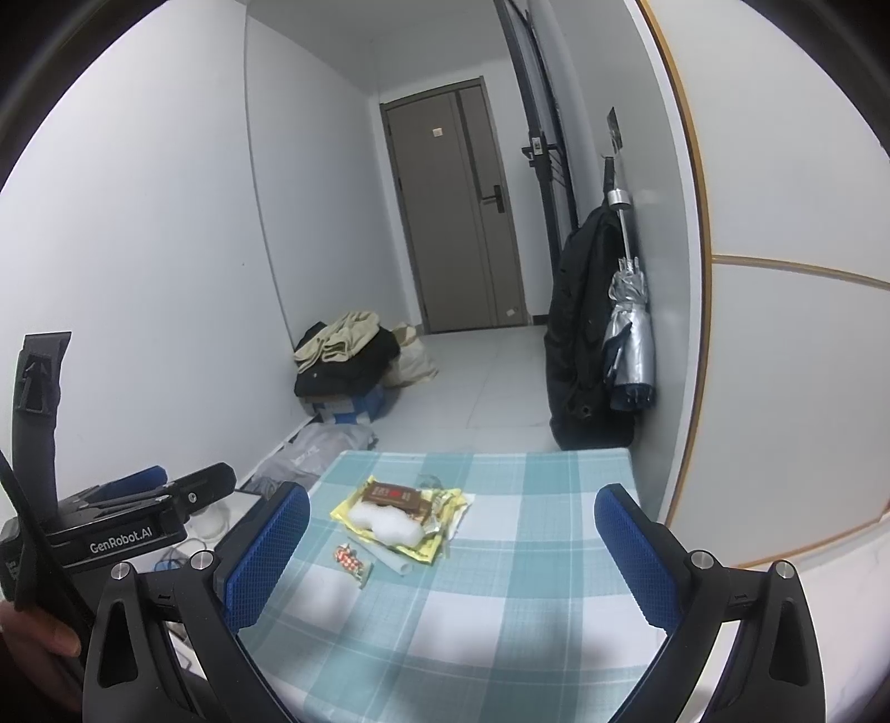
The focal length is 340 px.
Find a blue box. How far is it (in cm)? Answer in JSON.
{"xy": [338, 410], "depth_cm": 156.2}
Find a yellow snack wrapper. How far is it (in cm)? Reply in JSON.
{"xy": [424, 553], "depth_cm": 32.4}
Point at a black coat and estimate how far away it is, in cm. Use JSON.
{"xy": [582, 417], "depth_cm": 53.4}
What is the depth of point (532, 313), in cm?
257.6
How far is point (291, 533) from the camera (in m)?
0.089
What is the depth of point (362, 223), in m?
2.070
